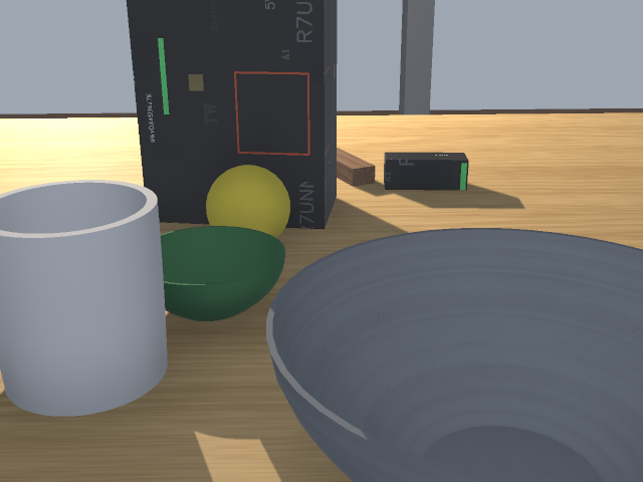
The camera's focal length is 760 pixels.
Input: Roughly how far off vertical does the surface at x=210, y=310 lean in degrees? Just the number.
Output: 38
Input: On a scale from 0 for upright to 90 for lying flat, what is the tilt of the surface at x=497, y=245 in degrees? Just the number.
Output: 10
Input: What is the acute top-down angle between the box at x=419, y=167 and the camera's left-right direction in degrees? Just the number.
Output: 2
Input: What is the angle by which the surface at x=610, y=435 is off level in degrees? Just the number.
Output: 37
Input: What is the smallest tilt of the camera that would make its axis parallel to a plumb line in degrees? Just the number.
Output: 69
